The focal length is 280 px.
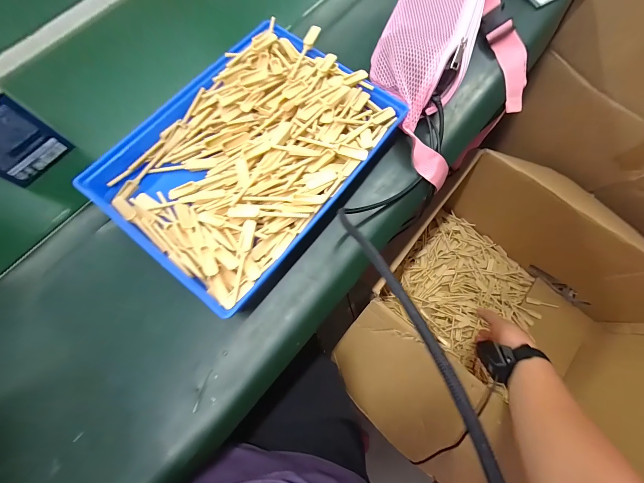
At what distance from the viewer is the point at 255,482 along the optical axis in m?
0.28

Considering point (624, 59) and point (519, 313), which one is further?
point (519, 313)

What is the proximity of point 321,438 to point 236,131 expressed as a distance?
0.43m

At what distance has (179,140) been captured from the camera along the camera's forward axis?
13.83 inches

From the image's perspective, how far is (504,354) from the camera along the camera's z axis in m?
0.43

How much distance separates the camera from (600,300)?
676 mm

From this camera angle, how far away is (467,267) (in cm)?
74.3

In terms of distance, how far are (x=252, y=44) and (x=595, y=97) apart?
26.46 inches

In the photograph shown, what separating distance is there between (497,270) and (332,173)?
0.66m

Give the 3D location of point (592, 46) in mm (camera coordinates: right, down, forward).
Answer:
(503, -363, 518)

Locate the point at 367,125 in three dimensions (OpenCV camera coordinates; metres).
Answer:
(0.055, -0.140, 0.336)

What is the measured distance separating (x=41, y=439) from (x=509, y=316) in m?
0.88

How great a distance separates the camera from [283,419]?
0.39 meters

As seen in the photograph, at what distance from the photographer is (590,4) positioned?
482 mm

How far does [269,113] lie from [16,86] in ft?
1.10

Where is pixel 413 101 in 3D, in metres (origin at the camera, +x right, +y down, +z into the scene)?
(0.114, -0.174, 0.346)

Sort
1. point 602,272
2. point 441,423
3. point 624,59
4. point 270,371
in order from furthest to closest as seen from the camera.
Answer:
point 602,272 → point 624,59 → point 441,423 → point 270,371

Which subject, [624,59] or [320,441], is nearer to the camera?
[320,441]

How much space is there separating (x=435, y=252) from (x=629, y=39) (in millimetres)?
516

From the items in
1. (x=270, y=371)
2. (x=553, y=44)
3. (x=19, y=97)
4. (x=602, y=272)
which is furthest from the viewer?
(x=602, y=272)

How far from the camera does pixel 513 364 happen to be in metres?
0.42

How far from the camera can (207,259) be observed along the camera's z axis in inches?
11.48

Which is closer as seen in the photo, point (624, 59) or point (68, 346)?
point (68, 346)
